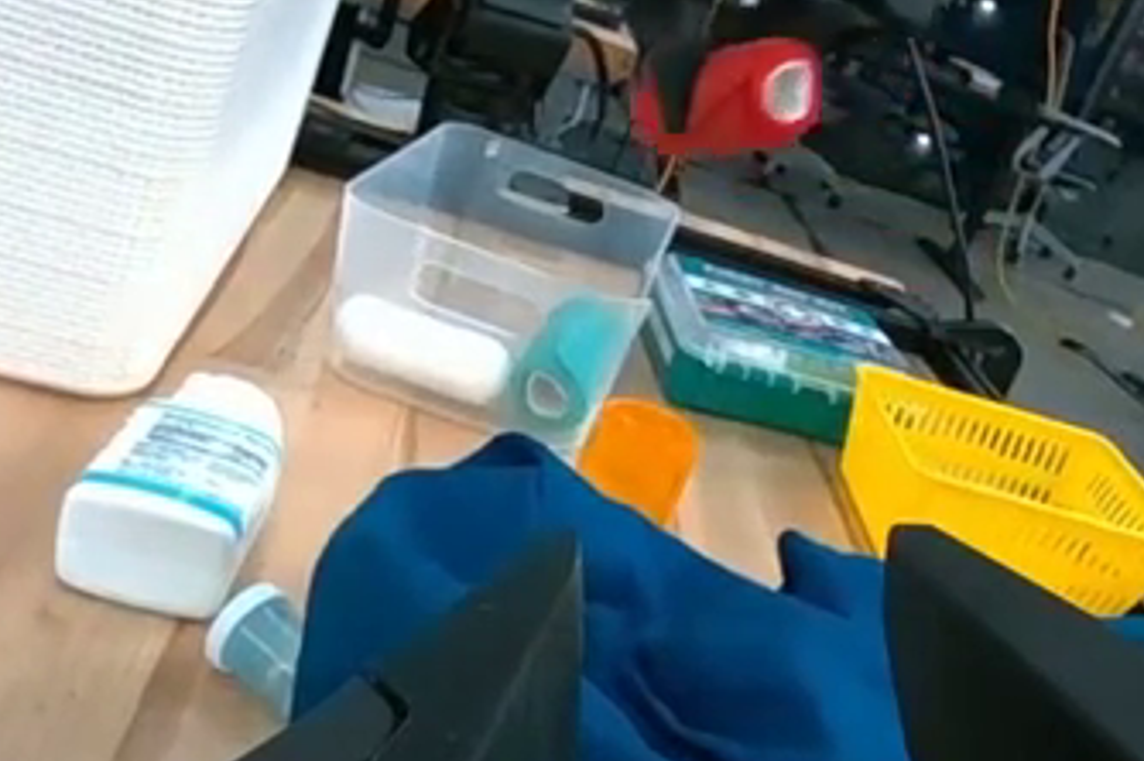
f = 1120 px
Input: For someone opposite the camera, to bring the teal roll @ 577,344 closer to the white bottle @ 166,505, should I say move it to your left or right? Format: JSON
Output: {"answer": "right"}
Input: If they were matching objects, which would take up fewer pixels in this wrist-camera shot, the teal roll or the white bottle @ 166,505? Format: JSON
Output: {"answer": "the teal roll"}
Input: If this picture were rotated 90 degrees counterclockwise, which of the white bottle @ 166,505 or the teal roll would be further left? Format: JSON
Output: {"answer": "the teal roll"}
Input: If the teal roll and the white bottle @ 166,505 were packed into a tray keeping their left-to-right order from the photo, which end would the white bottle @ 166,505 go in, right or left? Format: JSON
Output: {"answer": "left"}
